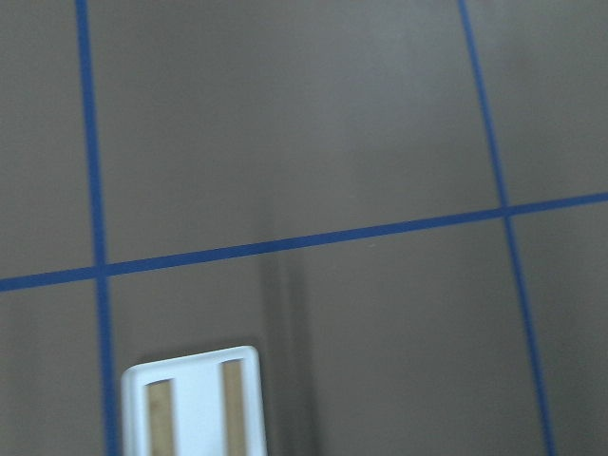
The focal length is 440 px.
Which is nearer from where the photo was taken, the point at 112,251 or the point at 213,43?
the point at 112,251

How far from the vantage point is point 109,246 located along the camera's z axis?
37.5cm

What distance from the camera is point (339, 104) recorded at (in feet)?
1.47

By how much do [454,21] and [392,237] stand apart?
0.870 feet

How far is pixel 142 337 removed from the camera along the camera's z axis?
369 millimetres

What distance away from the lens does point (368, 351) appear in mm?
412

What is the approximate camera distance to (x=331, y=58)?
0.46m

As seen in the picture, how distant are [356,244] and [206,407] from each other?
0.647 ft

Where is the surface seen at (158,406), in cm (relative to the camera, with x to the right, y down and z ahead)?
(-12.0, 14.4, 36.2)

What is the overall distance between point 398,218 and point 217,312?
0.20 meters

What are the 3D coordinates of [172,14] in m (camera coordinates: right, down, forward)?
(-0.127, -0.207, 0.423)

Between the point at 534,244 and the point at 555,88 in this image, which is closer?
the point at 534,244

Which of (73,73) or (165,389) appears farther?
(73,73)

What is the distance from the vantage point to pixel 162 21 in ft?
1.38

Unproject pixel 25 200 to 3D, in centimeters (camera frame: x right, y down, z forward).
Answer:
(-23.2, -2.5, 36.6)

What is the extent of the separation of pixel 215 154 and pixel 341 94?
0.14 meters

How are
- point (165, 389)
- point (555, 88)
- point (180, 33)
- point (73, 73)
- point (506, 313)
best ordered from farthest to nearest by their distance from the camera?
point (555, 88)
point (506, 313)
point (180, 33)
point (73, 73)
point (165, 389)

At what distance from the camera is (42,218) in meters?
0.37

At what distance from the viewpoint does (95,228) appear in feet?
1.23

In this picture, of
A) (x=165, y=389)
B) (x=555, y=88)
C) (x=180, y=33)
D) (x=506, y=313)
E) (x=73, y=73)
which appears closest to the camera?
(x=165, y=389)

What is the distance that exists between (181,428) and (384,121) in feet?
1.13

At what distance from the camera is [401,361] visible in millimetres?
418

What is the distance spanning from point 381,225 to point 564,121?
26.9cm
